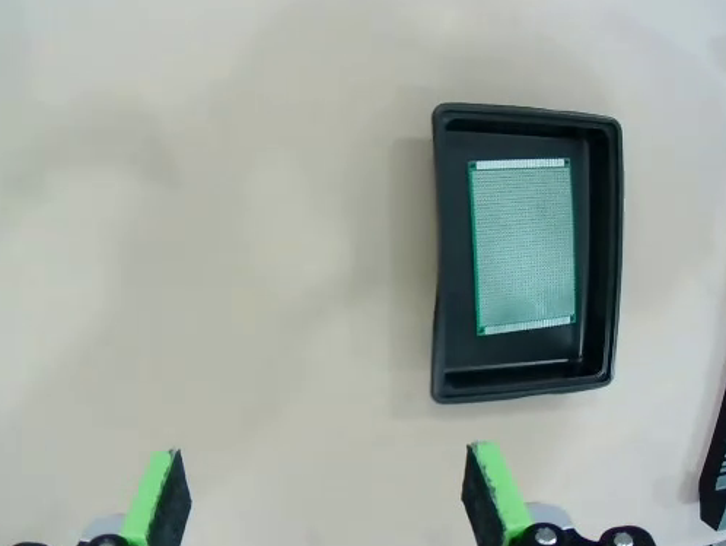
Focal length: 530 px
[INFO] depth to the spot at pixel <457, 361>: 360 millimetres
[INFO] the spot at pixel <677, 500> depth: 417 millimetres
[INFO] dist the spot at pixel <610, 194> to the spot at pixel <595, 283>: 66 millimetres
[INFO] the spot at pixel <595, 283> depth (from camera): 360 millimetres
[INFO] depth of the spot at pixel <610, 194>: 339 millimetres
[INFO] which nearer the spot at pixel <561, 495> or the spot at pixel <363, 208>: the spot at pixel <363, 208>
